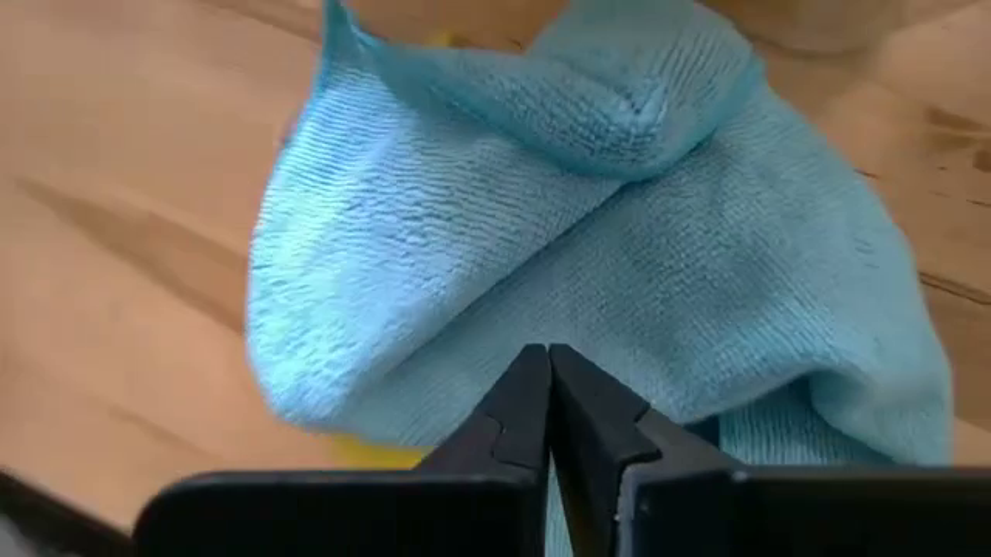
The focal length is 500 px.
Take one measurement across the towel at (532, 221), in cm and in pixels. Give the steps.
Real size ≈ 18.8 cm
Endpoints: (262, 207), (904, 241)
Size in pixels = √((904 − 262)² + (241 − 207)²) = 643 px
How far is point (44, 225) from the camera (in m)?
0.206
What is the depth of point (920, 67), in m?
0.158
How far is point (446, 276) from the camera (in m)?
0.122
